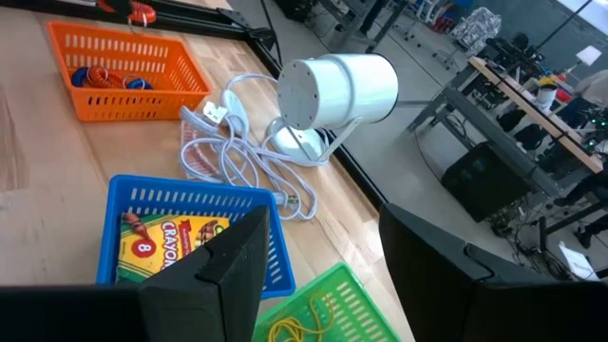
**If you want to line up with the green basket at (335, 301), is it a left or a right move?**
right

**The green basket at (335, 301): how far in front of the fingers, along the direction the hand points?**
6.5 inches

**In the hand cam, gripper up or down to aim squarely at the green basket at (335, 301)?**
down

